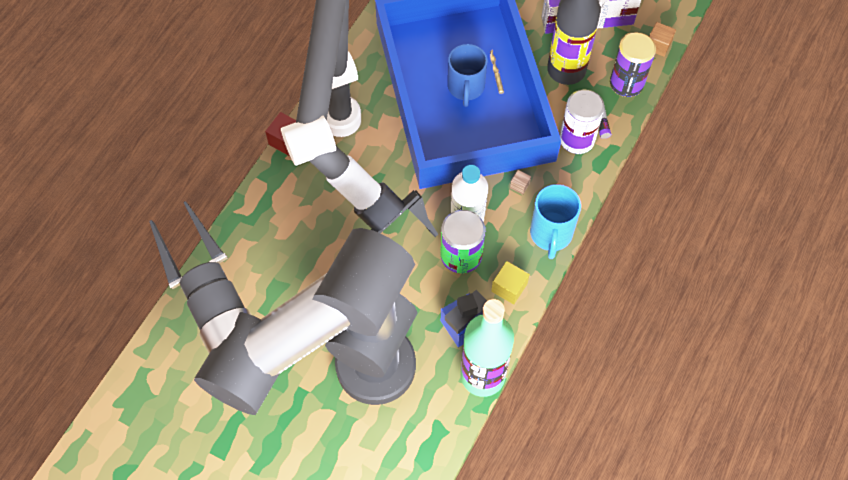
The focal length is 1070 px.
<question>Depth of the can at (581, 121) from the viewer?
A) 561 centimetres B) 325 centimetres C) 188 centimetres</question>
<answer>C) 188 centimetres</answer>
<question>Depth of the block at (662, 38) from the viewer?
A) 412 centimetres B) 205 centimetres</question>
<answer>B) 205 centimetres</answer>
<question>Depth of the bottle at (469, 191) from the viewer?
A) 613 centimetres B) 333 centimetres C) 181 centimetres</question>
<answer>C) 181 centimetres</answer>
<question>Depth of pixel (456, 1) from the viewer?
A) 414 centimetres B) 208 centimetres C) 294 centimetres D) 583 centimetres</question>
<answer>B) 208 centimetres</answer>
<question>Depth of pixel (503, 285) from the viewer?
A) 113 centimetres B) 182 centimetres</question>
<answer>B) 182 centimetres</answer>
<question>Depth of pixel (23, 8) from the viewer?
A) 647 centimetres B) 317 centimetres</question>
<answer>B) 317 centimetres</answer>
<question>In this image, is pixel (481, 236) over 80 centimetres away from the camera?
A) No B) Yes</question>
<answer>B) Yes</answer>
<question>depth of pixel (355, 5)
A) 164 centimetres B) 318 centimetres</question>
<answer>B) 318 centimetres</answer>
